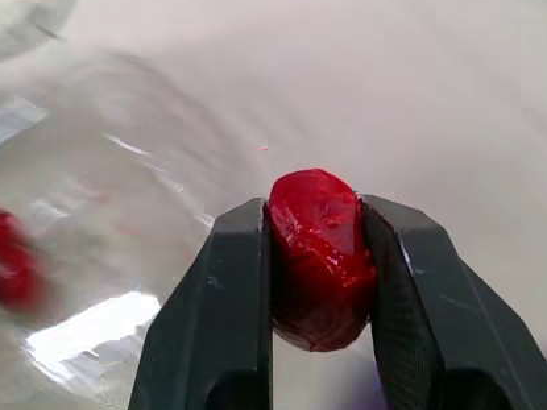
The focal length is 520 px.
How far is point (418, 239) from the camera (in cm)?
7.5
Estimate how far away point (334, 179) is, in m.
0.097
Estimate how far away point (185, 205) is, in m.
0.301
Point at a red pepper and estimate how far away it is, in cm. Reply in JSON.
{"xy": [324, 273], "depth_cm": 8.0}
